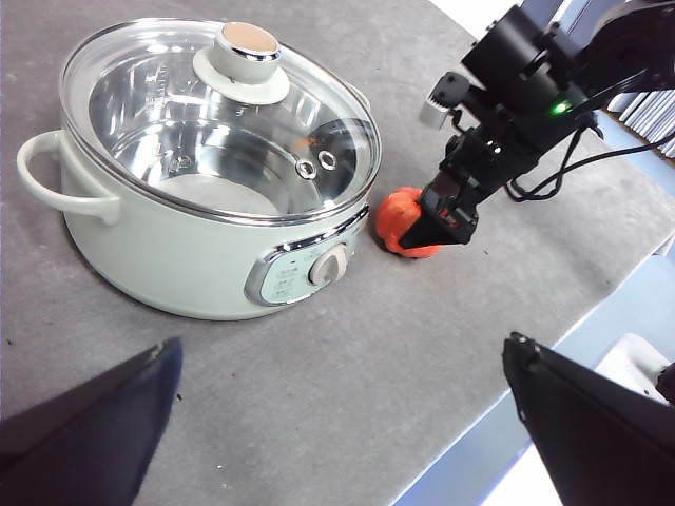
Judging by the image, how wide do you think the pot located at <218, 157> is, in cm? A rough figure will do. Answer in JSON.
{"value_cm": 23}
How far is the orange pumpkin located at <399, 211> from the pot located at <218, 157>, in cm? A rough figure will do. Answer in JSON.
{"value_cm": 19}
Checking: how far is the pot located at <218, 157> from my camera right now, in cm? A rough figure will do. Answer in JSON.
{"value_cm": 49}
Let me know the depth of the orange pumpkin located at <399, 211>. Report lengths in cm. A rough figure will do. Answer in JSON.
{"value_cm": 50}
